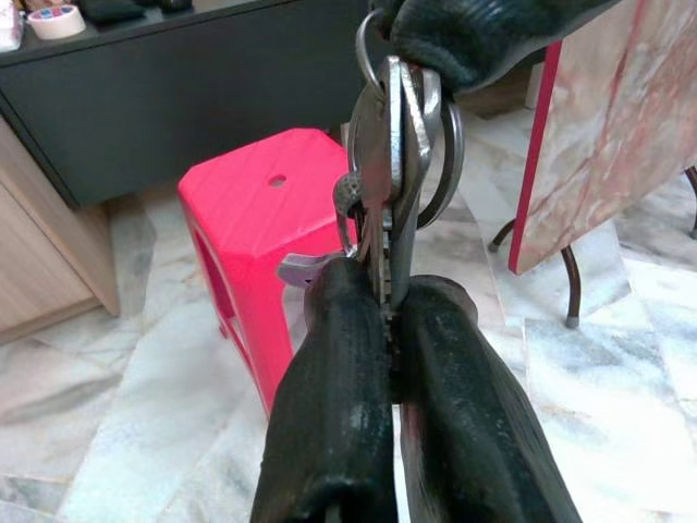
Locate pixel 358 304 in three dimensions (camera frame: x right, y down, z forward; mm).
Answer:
(1, 7, 75)

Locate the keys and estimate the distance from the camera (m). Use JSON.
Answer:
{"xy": [396, 163], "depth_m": 0.073}

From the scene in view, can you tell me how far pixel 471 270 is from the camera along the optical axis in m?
1.103

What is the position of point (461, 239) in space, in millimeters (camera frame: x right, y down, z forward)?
(286, -56, 1180)

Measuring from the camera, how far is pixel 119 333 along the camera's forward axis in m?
1.049

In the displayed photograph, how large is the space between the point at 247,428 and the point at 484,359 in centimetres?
89.2

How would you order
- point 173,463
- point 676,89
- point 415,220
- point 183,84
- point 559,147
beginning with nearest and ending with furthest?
1. point 415,220
2. point 559,147
3. point 676,89
4. point 173,463
5. point 183,84

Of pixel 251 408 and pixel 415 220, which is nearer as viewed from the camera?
pixel 415 220

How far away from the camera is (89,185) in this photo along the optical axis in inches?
39.90

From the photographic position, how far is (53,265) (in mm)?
923

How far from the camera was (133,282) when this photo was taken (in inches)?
45.82

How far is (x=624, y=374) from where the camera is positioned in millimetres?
892

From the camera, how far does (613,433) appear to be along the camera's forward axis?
32.08 inches

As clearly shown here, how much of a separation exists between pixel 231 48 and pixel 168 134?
0.242 m

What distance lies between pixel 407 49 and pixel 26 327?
1215 mm

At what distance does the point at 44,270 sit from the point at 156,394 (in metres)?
0.350

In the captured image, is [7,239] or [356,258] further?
[7,239]

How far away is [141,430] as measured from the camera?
88.0cm
